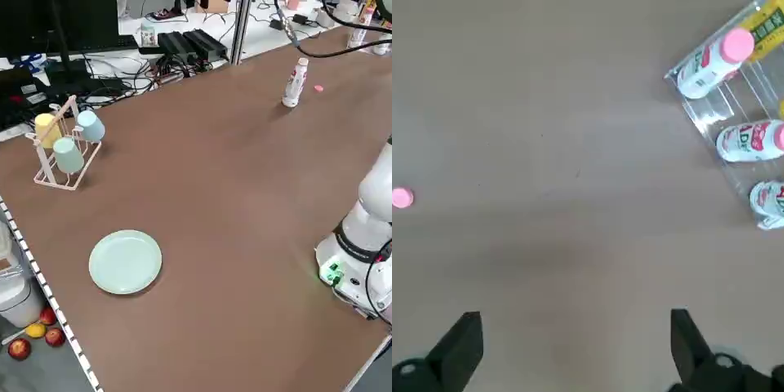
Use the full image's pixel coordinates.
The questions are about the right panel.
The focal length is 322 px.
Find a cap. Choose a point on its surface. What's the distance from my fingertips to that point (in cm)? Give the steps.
Where the fingertips would meet: pixel (579, 313), depth ≈ 15.6 cm
Cap: pixel (400, 197), depth ≈ 61.8 cm
Ahead = object depth - fingertip depth = 61.8 - 15.6 = 46.2 cm
Right of the fingertips ≈ -37.2 cm
Down from the fingertips ≈ -6.0 cm
Straight-line distance = √(ahead² + right² + down²) = √(46.2² + (-37.2)² + (-6.0)²) = 59.6 cm
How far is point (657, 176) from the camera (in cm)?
62.0
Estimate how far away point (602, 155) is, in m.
0.615
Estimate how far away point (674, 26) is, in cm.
58.6
